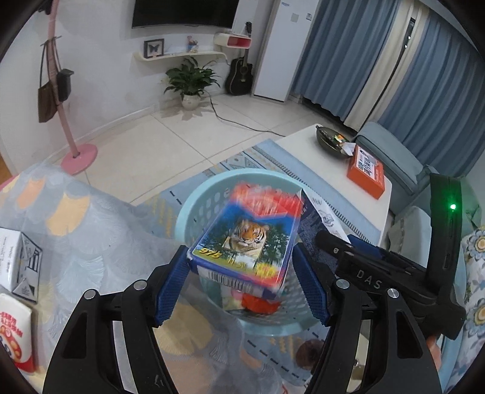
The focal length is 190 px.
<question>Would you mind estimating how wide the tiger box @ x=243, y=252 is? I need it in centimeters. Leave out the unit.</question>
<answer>5.3</answer>
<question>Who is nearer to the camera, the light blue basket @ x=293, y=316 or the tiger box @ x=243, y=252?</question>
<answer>tiger box</answer>
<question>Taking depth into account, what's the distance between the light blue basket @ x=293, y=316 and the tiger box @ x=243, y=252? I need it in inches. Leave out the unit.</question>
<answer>7.4</answer>
